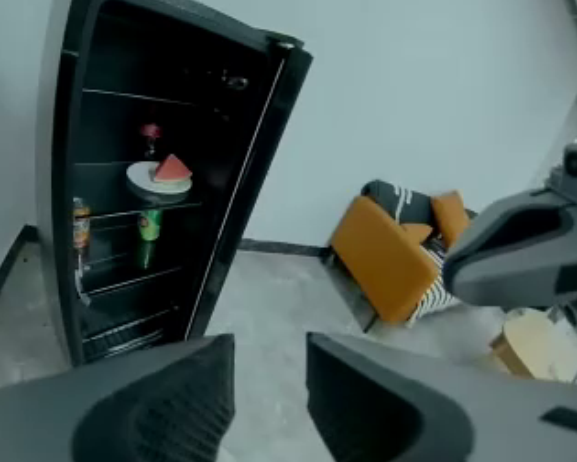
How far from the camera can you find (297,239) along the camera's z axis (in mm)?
1644

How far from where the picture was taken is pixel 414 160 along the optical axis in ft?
5.21

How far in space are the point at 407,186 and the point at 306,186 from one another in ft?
2.42

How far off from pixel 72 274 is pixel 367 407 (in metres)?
0.54

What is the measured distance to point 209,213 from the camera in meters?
0.64

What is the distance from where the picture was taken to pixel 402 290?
1466mm

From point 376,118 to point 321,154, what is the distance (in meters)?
0.34

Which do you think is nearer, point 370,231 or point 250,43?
point 250,43

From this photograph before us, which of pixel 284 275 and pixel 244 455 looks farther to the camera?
pixel 284 275

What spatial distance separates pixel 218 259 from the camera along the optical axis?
26.81 inches

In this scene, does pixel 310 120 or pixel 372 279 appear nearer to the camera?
pixel 310 120

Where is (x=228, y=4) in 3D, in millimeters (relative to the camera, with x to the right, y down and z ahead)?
(-205, -784, 763)

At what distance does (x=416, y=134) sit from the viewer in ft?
4.79

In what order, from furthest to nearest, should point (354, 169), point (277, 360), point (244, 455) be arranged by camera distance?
point (354, 169)
point (277, 360)
point (244, 455)

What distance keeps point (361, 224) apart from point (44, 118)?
155.1 cm

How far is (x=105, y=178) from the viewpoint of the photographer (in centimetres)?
59.0

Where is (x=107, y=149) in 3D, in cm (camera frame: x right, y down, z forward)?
(-44.8, -19.5, 58.4)

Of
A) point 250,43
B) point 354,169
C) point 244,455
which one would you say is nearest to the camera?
point 250,43

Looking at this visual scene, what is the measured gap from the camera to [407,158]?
1.55m

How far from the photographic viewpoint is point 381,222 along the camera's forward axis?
153.7cm

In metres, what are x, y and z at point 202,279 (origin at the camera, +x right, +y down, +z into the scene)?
(-0.227, 0.132, 0.713)

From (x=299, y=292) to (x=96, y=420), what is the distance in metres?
1.46

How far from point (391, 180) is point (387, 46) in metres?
0.78
